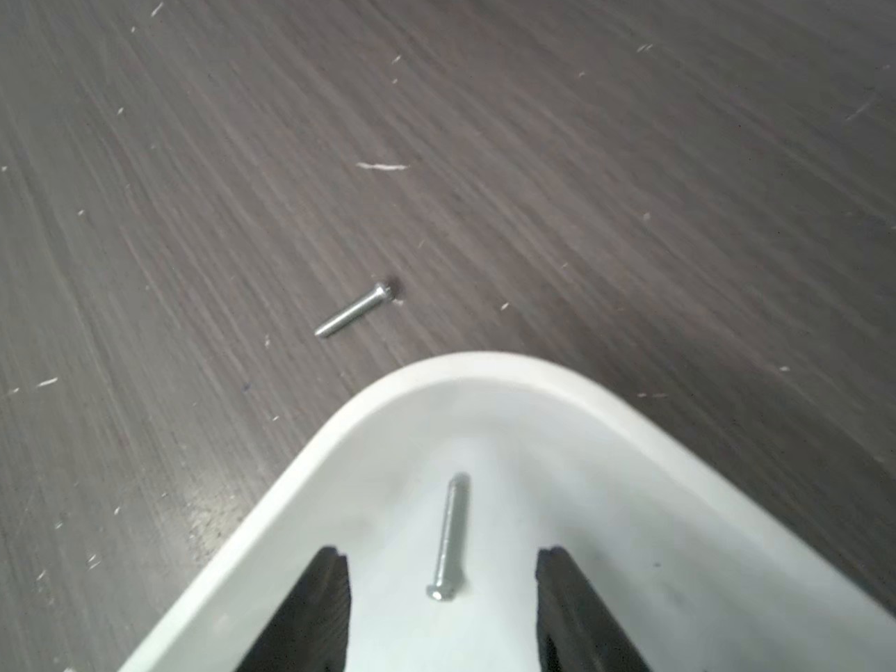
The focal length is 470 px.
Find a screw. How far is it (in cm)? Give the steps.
Pixel: (379, 296)
Edge pixels: (314, 332), (390, 287)
Span in the image = √((390 - 314)² + (332 - 287)²) = 88 px
Real span ≈ 3.4 cm
Depth = focal length · real span / span in the image = 470 · 3.4 / 88 = 18.2 cm
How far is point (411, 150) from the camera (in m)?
0.21
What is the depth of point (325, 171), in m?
0.21
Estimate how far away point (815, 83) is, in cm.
18.5
